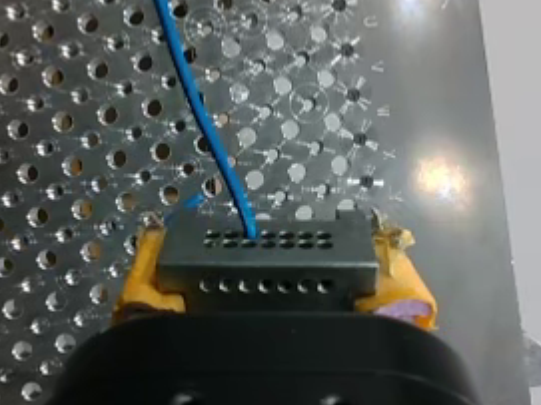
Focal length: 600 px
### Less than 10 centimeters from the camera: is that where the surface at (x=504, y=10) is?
Nope.

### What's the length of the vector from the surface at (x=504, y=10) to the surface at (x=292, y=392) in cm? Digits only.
25.3

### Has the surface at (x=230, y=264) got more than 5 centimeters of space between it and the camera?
Yep.

